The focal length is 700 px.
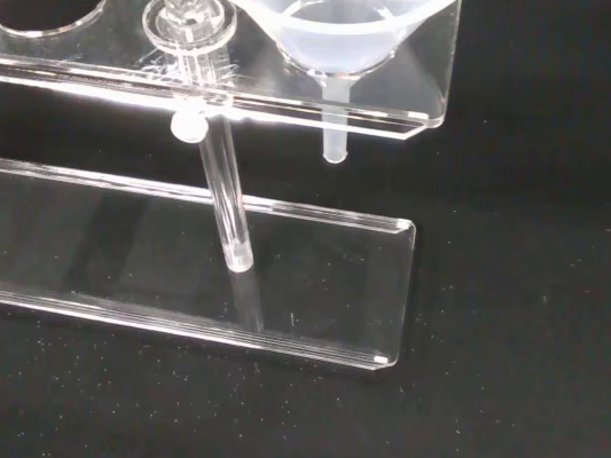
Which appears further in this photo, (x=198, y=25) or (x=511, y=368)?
(x=511, y=368)

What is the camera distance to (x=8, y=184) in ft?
1.48

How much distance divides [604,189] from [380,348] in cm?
18.3

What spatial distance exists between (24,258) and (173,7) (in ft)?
0.73

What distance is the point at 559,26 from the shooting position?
53.0cm

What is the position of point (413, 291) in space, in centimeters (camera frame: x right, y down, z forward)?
(6.2, 3.6, 40.5)

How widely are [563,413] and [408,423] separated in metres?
0.08

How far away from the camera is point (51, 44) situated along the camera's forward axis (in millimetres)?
257

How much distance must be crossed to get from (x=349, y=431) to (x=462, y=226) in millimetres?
146

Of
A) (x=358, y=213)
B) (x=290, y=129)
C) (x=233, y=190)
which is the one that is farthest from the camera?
(x=290, y=129)

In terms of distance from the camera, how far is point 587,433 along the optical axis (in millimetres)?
357

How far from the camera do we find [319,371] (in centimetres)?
37.8

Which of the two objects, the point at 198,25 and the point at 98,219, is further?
the point at 98,219

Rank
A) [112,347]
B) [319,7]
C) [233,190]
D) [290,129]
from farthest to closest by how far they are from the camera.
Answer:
[290,129], [112,347], [233,190], [319,7]

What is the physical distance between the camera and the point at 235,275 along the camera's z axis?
411 millimetres

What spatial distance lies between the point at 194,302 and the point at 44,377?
0.09 m

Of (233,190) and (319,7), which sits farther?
(233,190)

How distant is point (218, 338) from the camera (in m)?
0.39

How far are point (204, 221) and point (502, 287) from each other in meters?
0.18

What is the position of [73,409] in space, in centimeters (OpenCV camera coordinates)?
(-12.1, 9.4, 36.9)

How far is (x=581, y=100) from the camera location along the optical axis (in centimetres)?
48.7

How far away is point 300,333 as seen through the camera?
0.39 metres

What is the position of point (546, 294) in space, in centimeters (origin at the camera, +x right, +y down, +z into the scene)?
(13.7, 3.7, 40.1)
